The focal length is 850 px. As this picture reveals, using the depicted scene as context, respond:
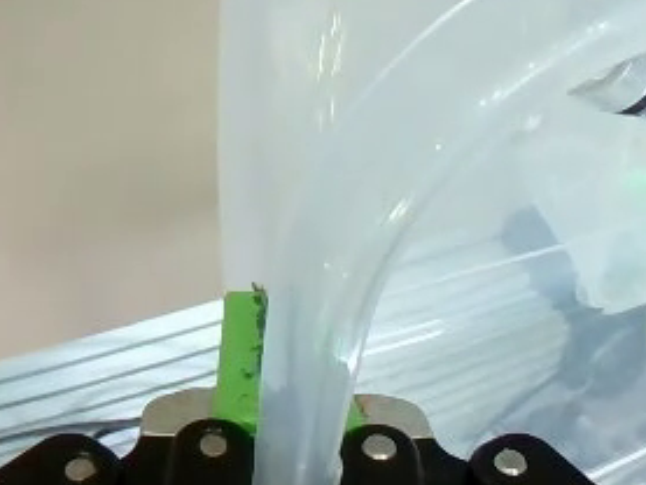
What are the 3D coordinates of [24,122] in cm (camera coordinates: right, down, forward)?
(-12.7, -5.0, 34.2)

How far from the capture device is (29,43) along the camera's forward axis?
1.050ft

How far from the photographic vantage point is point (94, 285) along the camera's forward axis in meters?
0.414

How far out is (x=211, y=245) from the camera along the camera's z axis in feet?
1.409

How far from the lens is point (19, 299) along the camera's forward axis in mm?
402

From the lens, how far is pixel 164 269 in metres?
0.426

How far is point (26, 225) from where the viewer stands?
375mm

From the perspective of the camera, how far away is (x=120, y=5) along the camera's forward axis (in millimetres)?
326

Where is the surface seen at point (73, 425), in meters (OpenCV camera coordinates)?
(-0.203, 0.156, 0.673)

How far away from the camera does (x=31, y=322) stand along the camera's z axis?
1.359ft

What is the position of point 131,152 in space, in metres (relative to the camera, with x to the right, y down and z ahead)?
(-0.086, -0.040, 0.374)

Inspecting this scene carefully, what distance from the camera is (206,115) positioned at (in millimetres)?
377
